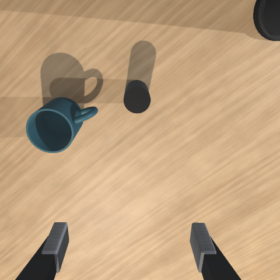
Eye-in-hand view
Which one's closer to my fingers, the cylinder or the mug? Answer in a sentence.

For the cylinder versus the mug, the item nearer the tool tip is the cylinder.

